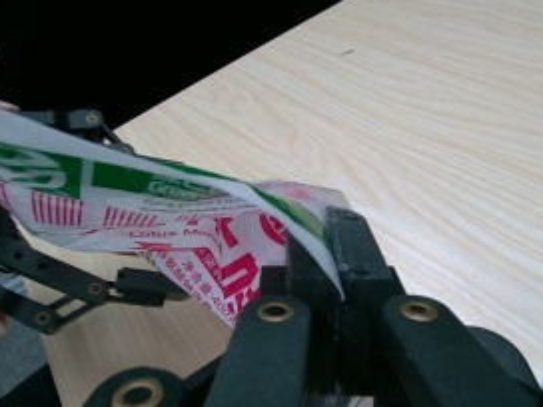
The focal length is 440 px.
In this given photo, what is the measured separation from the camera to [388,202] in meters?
0.305

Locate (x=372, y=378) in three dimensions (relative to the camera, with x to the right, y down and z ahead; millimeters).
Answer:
(18, 31, 76)

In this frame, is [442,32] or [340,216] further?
[442,32]

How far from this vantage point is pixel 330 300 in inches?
3.12

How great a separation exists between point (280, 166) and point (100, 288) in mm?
204

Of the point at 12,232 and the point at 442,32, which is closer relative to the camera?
the point at 12,232

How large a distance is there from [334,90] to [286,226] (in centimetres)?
35.5

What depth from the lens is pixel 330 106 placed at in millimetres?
405

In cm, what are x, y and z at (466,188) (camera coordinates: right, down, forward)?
(13.5, -1.0, 29.5)

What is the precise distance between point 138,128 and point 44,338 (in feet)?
0.791

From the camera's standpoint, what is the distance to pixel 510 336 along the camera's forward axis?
0.218 m

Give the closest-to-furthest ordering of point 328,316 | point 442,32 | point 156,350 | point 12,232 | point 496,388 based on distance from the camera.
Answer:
point 496,388 < point 328,316 < point 12,232 < point 156,350 < point 442,32

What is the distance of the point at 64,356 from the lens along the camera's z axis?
0.281 m

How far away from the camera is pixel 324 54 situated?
477mm

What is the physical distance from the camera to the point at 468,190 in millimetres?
294

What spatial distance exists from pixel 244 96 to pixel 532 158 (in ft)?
0.906

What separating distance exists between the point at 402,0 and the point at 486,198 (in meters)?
0.341

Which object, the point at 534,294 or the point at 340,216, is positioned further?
the point at 534,294

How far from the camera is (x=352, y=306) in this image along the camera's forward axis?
0.078m

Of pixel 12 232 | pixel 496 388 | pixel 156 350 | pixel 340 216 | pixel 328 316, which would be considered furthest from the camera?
pixel 156 350

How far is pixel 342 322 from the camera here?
78 mm

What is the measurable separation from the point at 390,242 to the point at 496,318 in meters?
0.078

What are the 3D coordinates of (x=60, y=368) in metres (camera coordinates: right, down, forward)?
(-0.133, 0.105, 0.275)
